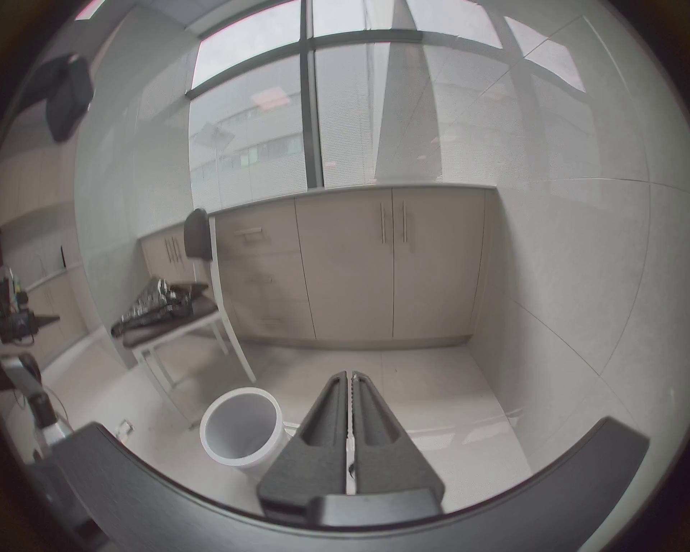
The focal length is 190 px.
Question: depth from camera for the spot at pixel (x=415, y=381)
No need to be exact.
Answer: 72cm

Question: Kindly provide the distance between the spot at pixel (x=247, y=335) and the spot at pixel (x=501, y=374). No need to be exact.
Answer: 130cm

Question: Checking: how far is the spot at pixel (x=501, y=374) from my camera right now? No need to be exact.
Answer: 54cm

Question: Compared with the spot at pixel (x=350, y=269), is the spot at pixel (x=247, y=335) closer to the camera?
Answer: No

